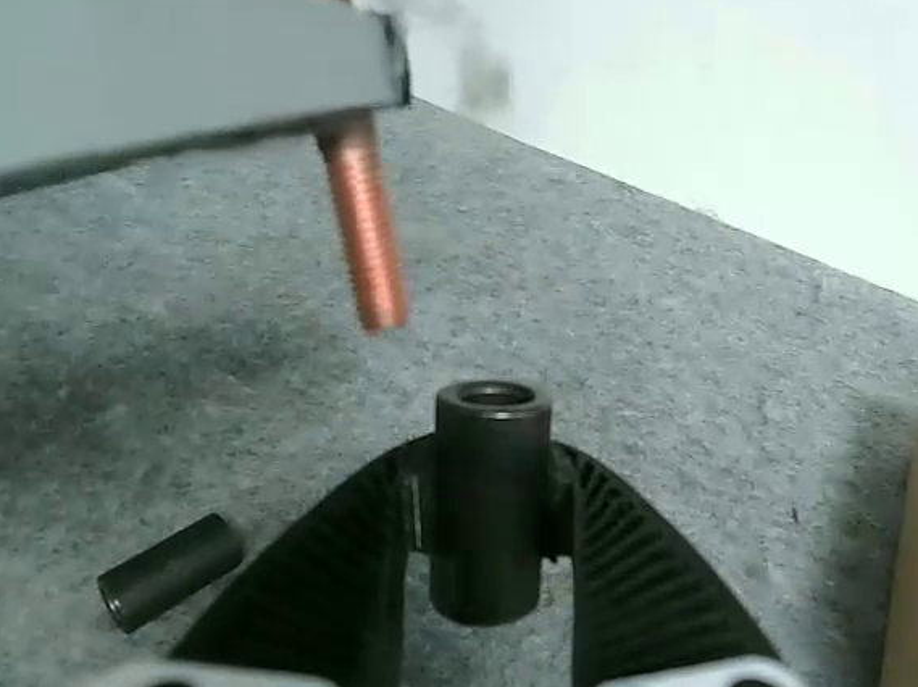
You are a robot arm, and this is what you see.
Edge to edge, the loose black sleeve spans 17 mm.
